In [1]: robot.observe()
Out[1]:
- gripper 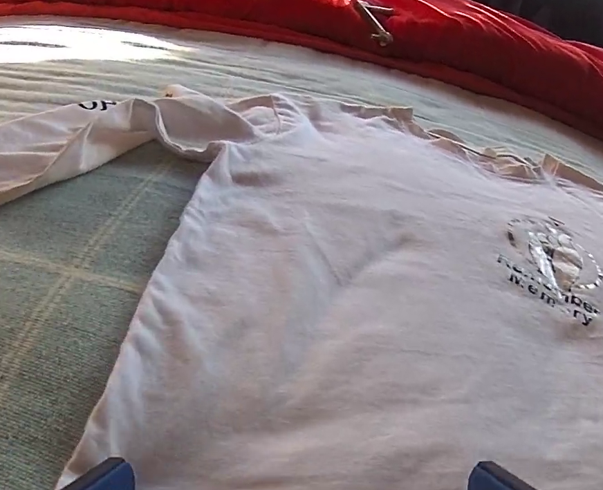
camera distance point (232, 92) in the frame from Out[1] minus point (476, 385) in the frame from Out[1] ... 284 mm
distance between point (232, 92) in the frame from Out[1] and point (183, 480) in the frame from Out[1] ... 413 mm
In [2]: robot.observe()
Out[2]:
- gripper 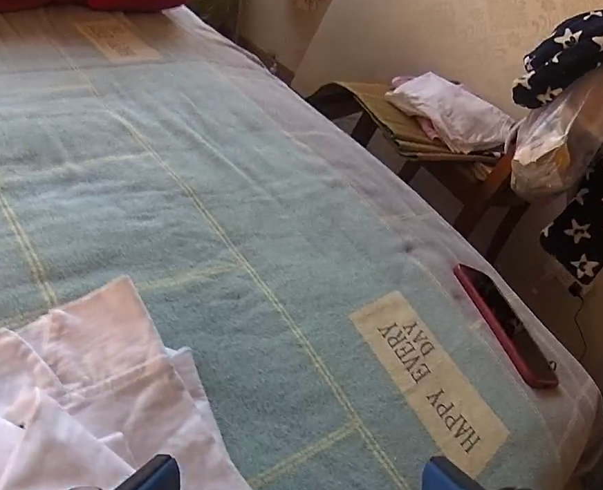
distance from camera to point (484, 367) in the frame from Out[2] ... 429 mm
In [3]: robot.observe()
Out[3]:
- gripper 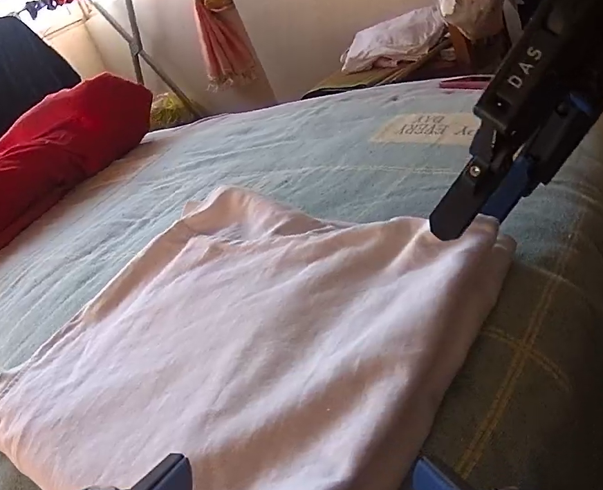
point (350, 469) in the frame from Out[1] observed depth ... 154 mm
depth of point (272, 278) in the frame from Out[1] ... 231 mm
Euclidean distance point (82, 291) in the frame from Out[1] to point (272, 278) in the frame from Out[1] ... 84 mm
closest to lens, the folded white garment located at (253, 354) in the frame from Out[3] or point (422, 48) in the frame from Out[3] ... The folded white garment located at (253, 354) in the frame from Out[3]
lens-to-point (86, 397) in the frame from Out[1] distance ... 155 mm
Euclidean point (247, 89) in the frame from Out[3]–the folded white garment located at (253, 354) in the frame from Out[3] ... 2162 mm
